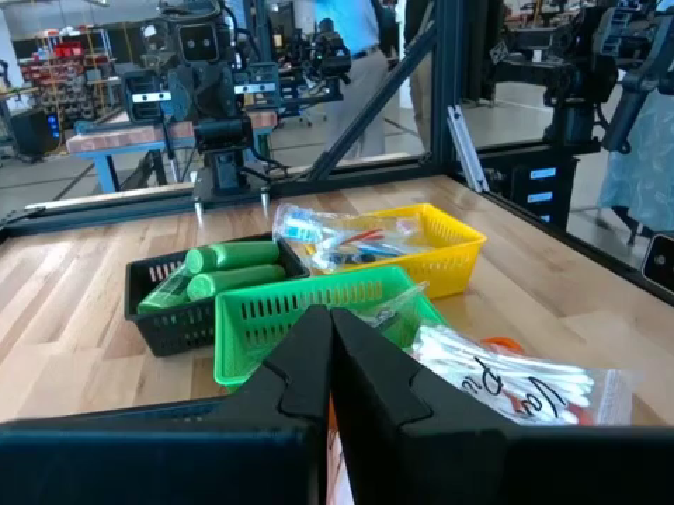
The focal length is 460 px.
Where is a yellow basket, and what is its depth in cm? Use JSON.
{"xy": [441, 265], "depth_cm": 40.5}
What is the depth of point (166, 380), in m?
0.37
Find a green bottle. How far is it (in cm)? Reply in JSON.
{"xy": [209, 282], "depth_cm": 37.5}
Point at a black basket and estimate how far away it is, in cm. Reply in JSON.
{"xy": [176, 328], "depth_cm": 37.9}
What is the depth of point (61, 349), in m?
0.42
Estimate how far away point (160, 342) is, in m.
0.38
